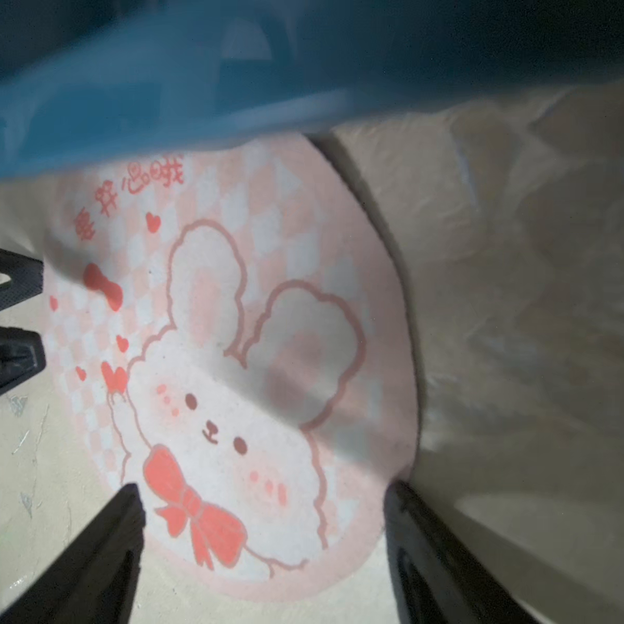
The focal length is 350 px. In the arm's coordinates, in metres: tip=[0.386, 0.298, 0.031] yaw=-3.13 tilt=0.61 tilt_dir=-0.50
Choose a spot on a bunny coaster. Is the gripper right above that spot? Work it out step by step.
Bunny coaster: at (226, 332)
Spot straight below the gripper: (298, 470)
Error right in the picture ≈ -0.027 m
Error up in the picture ≈ 0.039 m
Picture right, in the arm's axes = (cos(yaw), sin(yaw)) = (cos(-3.13), sin(-3.13)) = (-1.000, -0.012)
Picture up, in the arm's axes = (-sin(yaw), cos(yaw)) = (0.012, -1.000)
Move = error right × picture right + error up × picture up = -0.027 × (-1.000, -0.012) + 0.039 × (0.012, -1.000) = (0.027, -0.039) m
Goal = tip + move = (0.386, 0.298) + (0.027, -0.039) = (0.413, 0.259) m
Length of the move = √(0.027² + (-0.039)²) = 0.047 m
Lined up (within 0.02 m)? 0.047 ≥ 0.02, so no
